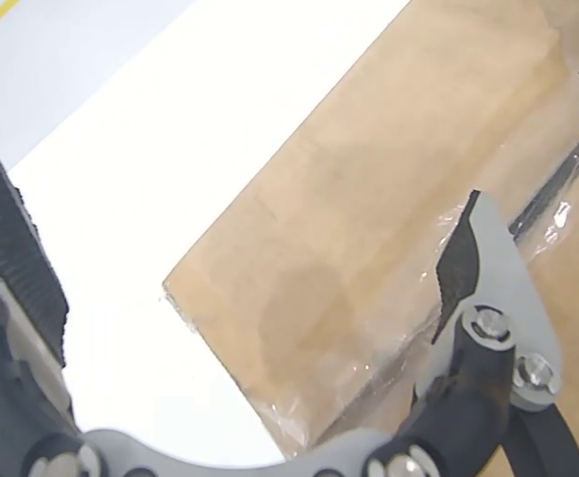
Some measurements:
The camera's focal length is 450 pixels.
Prompt: I'm trying to figure out how much farther back the point at <52, 157> is than the point at <108, 338>. Any idea in centimeters? A rough figure will do. Format: JSON
Response: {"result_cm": 10}

Prompt: Okay, the point at <550, 352> versus the point at <363, 85>: which one's closer to the camera? Format: JSON
Response: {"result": "point at <550, 352>"}

Prompt: Is the point at <403, 335> less than 10 centimeters away from where the picture was taken? Format: JSON
Response: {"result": false}

Prompt: Which object, the point at <431, 232> or the point at <19, 125>, has more distance to the camera? Format: JSON
Response: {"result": "point at <19, 125>"}

Prompt: How much is the distance from the point at <19, 125> to the point at <52, 157> in centimeters? A rough figure will do. Format: JSON
Response: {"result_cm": 125}

Prompt: Estimate the real-world distance between the point at <550, 352> and the point at <363, 85>. (in centimeters) A rough figure will do. Format: JSON
Response: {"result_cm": 19}

